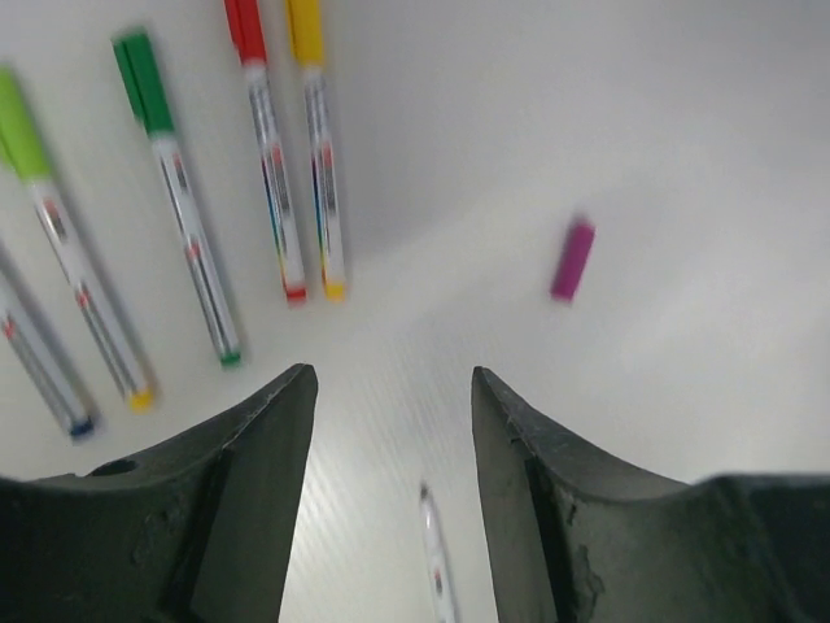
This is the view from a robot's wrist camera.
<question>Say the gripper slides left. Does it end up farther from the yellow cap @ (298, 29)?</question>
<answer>No.</answer>
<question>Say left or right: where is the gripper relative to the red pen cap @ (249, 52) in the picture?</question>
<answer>right</answer>
